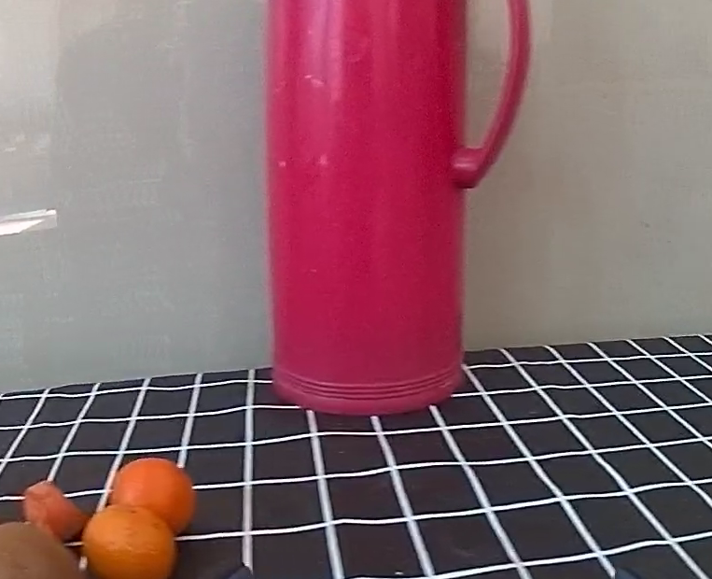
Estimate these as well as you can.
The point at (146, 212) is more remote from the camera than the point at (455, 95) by 9.4 cm.
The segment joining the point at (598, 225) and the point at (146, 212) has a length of 35.9 cm.
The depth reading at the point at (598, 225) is 55.5 cm.
